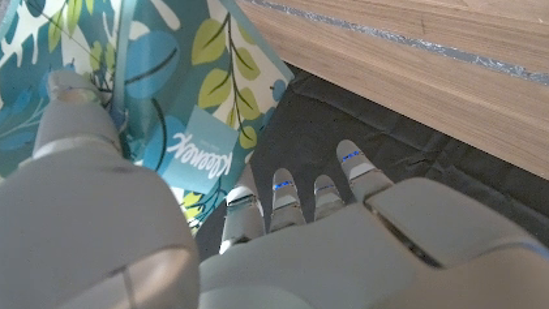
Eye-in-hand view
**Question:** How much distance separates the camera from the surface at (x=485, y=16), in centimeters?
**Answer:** About 27.9 cm

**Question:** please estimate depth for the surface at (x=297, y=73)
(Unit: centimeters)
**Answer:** About 82.7 cm

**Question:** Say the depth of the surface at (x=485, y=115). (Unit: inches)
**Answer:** About 16.8 in

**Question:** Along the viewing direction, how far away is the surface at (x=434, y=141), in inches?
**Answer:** About 23.2 in

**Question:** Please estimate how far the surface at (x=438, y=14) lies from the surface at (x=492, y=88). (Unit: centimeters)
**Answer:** About 12.4 cm

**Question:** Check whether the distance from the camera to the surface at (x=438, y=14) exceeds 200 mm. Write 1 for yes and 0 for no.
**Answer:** 1

